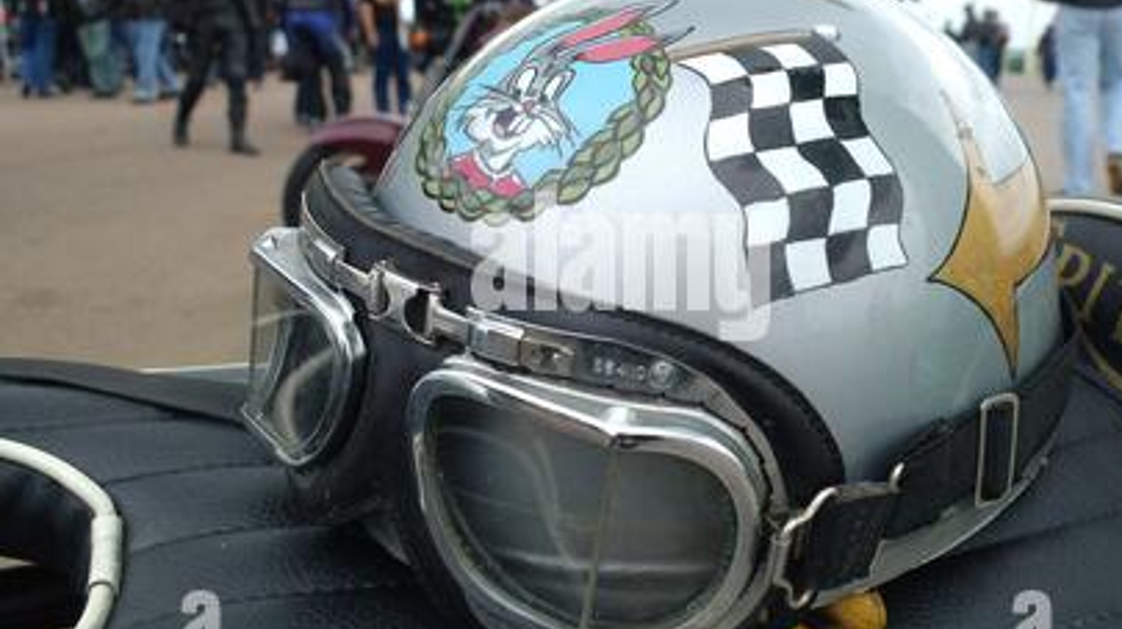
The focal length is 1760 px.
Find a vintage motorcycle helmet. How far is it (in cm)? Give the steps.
Position in the image: (669, 325)
Edges: (278, 450), (1043, 200)
Apparent size = sqrt((1043 - 278)**2 + (450 - 200)**2) = 805 px
Real size ~ 26.5 cm
Distance from the camera = focal length * real size / apparent size = 1760 * 26.5 / 805 = 57.9 cm
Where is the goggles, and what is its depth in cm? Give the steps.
Position in the image: (602, 464)
Edges: (253, 372), (951, 547)
Apparent size = sqrt((951 - 253)**2 + (547 - 372)**2) = 720 px
Real size ~ 23.2 cm
Distance from the camera = focal length * real size / apparent size = 1760 * 23.2 / 720 = 56.7 cm
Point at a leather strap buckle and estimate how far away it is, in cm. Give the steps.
Position in the image: (987, 450)
Edges: (990, 505), (1004, 394)
Apparent size = sqrt((1004 - 990)**2 + (505 - 394)**2) = 112 px
Real size ~ 3.9 cm
Distance from the camera = focal length * real size / apparent size = 1760 * 3.9 / 112 = 61.3 cm
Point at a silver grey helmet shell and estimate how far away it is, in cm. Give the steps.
Position in the image: (754, 189)
Edges: (450, 84), (1054, 289)
Apparent size = sqrt((1054 - 450)**2 + (289 - 84)**2) = 638 px
Real size ~ 21.5 cm
Distance from the camera = focal length * real size / apparent size = 1760 * 21.5 / 638 = 59.3 cm
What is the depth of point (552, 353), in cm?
55.2
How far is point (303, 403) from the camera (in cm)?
61.9
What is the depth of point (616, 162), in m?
0.58
